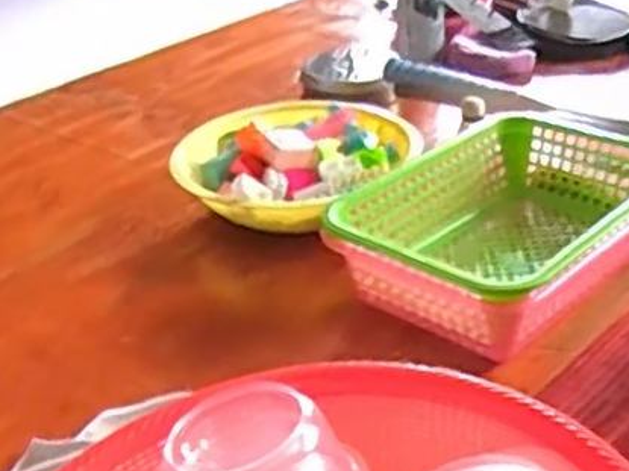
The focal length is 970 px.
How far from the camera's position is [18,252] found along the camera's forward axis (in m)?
1.02

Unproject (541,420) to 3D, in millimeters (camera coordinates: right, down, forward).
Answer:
(128, 105, 533)

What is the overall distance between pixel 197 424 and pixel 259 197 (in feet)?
1.40

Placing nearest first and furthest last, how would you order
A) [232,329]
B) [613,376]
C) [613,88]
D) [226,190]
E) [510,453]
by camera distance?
[510,453], [613,376], [232,329], [226,190], [613,88]

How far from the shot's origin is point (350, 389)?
57.8cm

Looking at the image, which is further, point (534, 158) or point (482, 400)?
point (534, 158)

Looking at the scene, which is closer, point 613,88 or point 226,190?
point 226,190

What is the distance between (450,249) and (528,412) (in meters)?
0.39

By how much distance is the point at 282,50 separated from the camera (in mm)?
1476

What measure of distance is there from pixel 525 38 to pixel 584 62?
0.10 m

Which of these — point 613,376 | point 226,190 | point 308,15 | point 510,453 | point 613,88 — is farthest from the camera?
point 308,15

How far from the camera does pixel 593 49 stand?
1368mm

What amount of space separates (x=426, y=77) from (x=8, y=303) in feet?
1.74

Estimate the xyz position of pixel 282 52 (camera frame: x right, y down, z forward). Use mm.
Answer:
(-45, -272, 1473)

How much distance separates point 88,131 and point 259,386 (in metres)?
0.81

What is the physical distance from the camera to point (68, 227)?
106.7cm

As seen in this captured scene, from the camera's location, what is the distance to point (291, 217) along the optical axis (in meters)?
0.94

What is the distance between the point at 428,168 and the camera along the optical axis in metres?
0.91

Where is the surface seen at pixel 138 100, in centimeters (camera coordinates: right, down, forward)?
(-23.2, -17.9, 134.1)

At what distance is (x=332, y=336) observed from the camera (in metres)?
0.83

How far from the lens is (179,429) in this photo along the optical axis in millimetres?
536

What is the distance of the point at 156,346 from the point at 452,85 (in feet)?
1.63

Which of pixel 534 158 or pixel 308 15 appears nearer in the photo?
pixel 534 158
